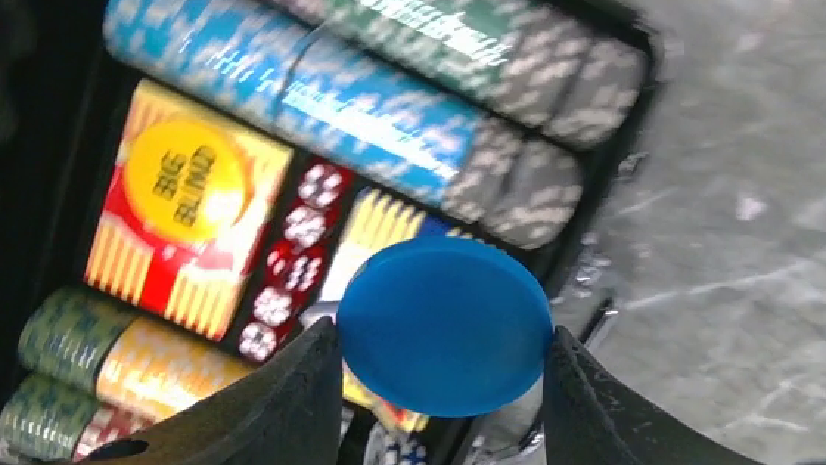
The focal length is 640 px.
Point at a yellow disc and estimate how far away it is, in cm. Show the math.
Position in the image: (185, 170)
Endpoints: (147, 128), (222, 229)
Span in the image = √((222 - 147)² + (229 - 128)²) = 126 px
Physical span ≈ 4.8 cm
Distance from the camera = focal length · physical span / span in the image = 640 · 4.8 / 126 = 24.4 cm
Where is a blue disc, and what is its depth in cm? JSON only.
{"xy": [444, 318], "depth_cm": 14.3}
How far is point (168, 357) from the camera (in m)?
0.272
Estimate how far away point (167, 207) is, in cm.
26.0
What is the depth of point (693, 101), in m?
0.264
